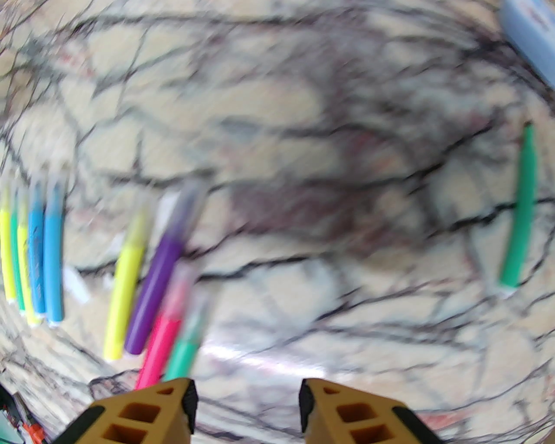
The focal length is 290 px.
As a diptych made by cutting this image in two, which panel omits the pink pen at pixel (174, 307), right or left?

Right

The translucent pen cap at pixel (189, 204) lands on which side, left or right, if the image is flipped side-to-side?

Right

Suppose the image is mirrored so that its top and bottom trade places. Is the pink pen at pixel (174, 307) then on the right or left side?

Left

